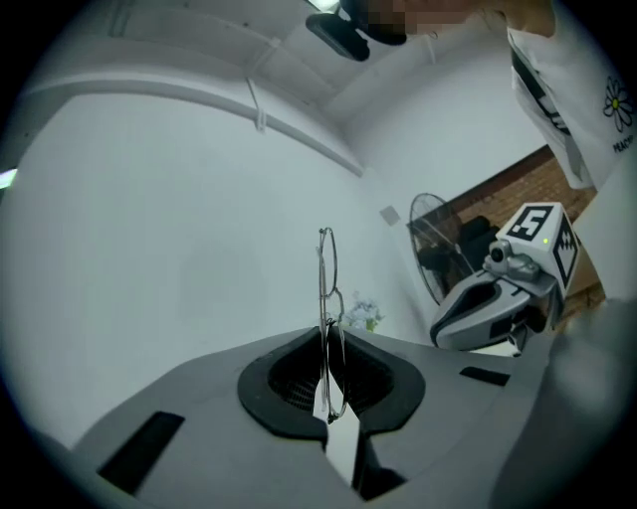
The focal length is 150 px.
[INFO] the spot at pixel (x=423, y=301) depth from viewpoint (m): 1.273
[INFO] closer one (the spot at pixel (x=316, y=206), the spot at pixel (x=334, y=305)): spot at pixel (x=334, y=305)
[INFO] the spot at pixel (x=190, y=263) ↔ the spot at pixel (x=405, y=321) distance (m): 1.152
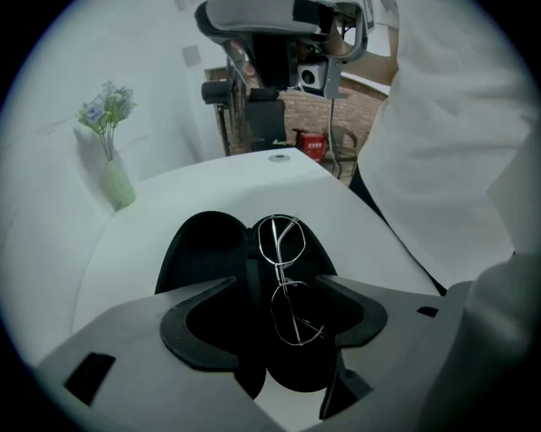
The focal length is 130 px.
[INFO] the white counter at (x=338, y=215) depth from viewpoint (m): 0.206
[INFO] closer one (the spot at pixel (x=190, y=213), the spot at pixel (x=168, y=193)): spot at pixel (x=190, y=213)
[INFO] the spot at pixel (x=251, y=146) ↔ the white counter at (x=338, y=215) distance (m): 1.488
